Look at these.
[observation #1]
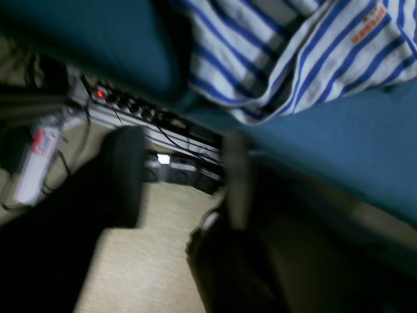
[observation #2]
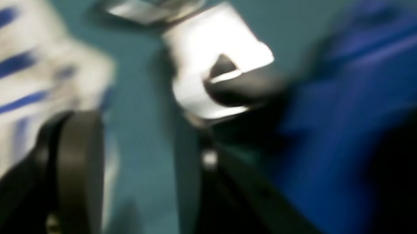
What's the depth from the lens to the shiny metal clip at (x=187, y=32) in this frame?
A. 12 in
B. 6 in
B.
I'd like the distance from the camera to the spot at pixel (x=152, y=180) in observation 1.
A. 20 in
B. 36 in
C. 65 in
B.
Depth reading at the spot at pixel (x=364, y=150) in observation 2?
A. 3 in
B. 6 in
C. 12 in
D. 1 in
B.
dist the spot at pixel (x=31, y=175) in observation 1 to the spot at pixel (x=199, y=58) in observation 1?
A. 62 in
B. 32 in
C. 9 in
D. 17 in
B.
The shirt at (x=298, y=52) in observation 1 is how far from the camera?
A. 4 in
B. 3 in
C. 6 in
C.
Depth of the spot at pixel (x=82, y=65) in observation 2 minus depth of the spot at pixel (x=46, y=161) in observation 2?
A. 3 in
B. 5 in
A.
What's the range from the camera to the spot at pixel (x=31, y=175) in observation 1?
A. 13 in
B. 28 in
B.
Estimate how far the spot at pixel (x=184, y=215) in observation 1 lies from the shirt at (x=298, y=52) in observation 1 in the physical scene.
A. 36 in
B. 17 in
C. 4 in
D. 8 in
A.
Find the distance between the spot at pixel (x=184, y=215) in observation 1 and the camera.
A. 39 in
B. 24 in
A.
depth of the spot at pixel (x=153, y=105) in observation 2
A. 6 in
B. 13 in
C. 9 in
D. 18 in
A.
